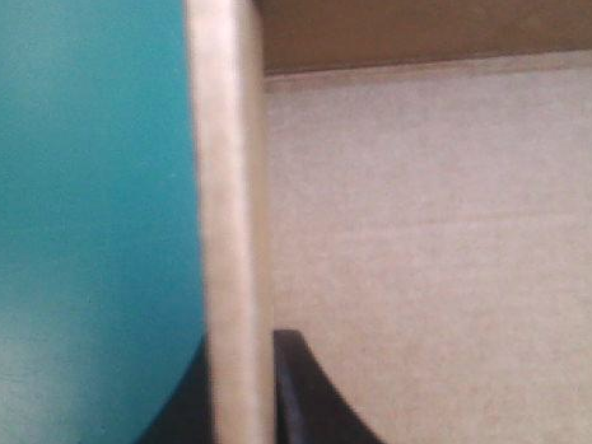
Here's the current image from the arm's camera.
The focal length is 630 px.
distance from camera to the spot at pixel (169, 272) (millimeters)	314
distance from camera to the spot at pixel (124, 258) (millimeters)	315
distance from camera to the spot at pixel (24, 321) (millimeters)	307
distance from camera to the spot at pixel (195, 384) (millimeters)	94
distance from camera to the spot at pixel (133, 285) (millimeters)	313
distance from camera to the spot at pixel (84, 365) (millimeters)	305
